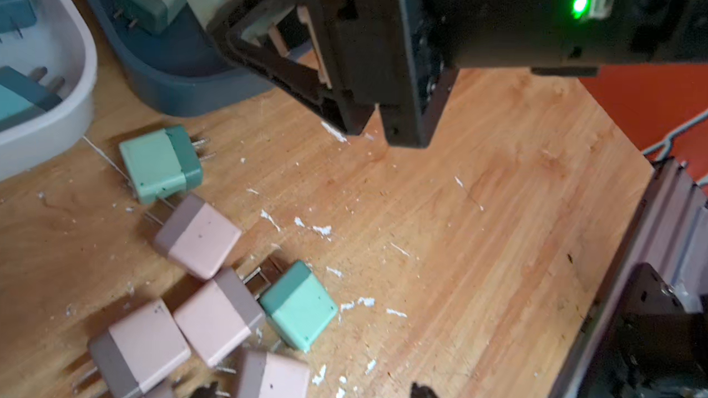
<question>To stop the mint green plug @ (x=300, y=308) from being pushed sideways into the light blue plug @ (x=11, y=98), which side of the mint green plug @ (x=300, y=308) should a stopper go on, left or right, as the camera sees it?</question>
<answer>left</answer>
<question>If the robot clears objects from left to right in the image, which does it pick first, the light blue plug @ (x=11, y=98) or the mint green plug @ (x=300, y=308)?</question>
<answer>the light blue plug</answer>
